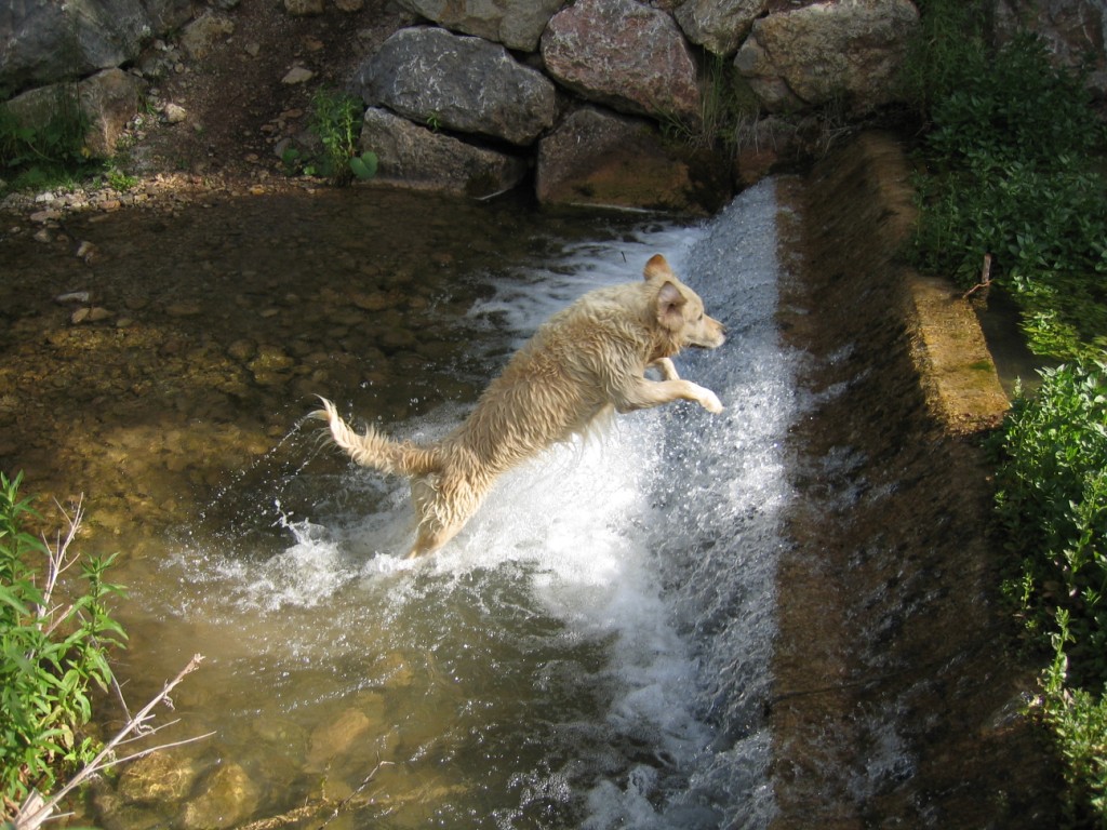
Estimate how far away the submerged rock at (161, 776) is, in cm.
412.1
